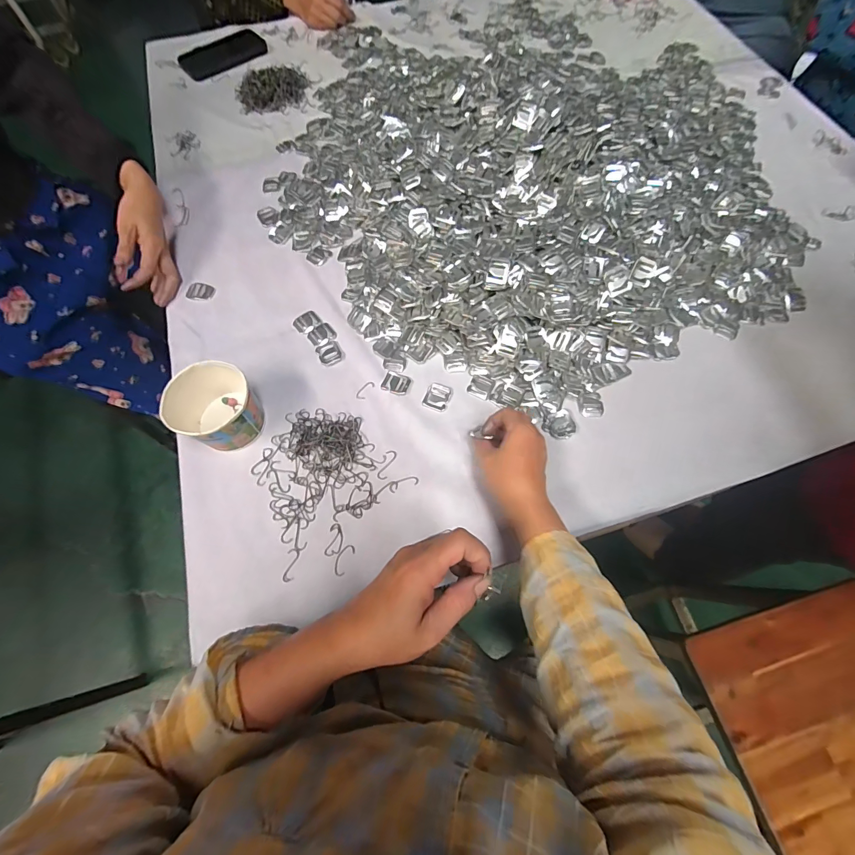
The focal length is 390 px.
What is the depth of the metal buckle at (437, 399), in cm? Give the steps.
Opposite edges: (442, 384), (432, 409)
Real size ≈ 3.5 cm
Size in the image = √((442 − 432)² + (409 − 384)²) = 27 px
Distance from the camera = focal length × real size / size in the image = 390 × 3.5 / 27 = 50.6 cm
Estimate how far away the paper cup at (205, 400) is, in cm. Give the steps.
Opposite edges: (159, 410), (263, 411)
Real size ≈ 12.5 cm
Size in the image = √((263 − 159)² + (411 − 410)²) = 104 px
Distance from the camera = focal length × real size / size in the image = 390 × 12.5 / 104 = 46.9 cm
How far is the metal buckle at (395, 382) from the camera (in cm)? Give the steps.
Opposite edges: (383, 378), (408, 388)
Real size ≈ 3.6 cm
Size in the image = √((408 − 383)² + (388 − 378)²) = 27 px
Distance from the camera = focal length × real size / size in the image = 390 × 3.6 / 27 = 52.0 cm
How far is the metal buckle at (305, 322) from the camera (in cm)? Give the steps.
Opposite edges: (295, 329), (317, 315)
Real size ≈ 3.7 cm
Size in the image = √((317 − 295)² + (329 − 315)²) = 26 px
Distance from the camera = focal length × real size / size in the image = 390 × 3.7 / 26 = 55.5 cm
